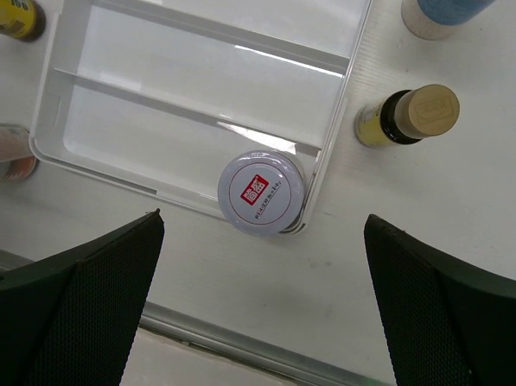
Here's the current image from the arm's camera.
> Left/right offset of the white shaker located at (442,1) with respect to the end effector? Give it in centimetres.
right: 12.7 cm
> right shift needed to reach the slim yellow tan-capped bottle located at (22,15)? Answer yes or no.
no
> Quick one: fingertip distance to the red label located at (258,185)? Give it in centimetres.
~9.1 cm
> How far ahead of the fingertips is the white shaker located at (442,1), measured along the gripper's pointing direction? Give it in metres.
~0.179 m
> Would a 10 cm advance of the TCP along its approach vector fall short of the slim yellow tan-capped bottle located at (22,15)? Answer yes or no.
yes
